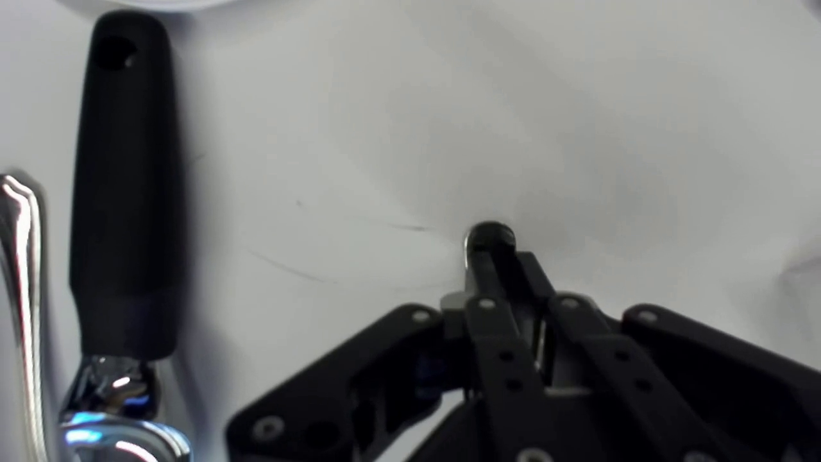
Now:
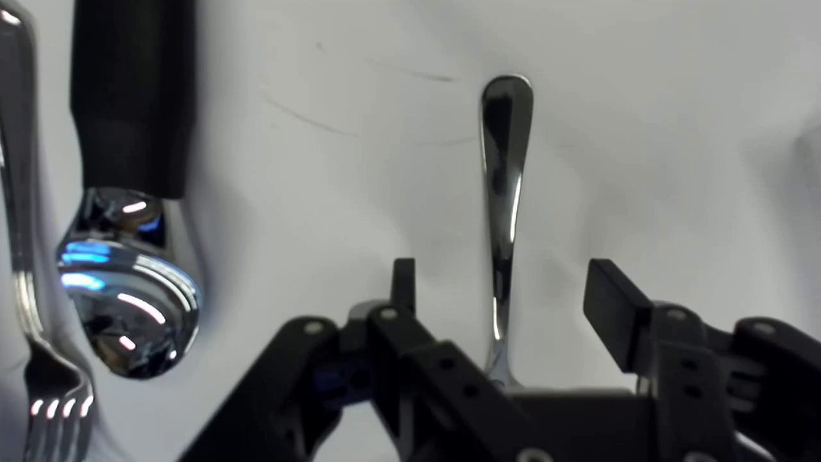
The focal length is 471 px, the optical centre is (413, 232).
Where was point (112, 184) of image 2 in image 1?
[107, 353]
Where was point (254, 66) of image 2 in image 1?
[242, 222]
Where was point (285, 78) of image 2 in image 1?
[271, 232]
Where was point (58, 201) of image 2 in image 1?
[64, 349]
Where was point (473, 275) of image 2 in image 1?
hidden
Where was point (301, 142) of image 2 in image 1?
[288, 290]
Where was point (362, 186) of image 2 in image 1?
[348, 329]
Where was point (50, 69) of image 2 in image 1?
[58, 233]
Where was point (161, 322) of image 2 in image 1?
out of view
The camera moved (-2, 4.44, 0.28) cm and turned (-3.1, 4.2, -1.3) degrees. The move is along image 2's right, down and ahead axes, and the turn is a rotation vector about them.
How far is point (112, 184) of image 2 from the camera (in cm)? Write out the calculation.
Match in image 1: (107, 353)
Lens distortion: small
With the camera's turn undone = (107, 353) rotated by (3.1, -4.2, 1.3) degrees = (57, 324)
Shift in y = 324 - 184 = 140 px
Pixels from centre = 324 - 232 = 92 px
Depth = (focal length · move down - pixels from centre · move ahead) / shift = (471 · 4.44 - 92 · 0.28) / 140 = (2091.24 - 25.76) / 140 = 2065.48 / 140 = 14.8 cm
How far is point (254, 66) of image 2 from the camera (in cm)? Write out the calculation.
Match in image 1: (242, 222)
Lens distortion: small
With the camera's turn undone = (242, 222) rotated by (3.1, -4.2, 1.3) degrees = (202, 191)
Shift in y = 191 - 66 = 125 px
Pixels from centre = 191 - 232 = -41 px
Depth = (focal length · move down - pixels from centre · move ahead) / shift = (471 · 4.44 - (-41) · 0.28) / 125 = (2091.24 - (-11.48)) / 125 = 2102.72 / 125 = 16.8 cm
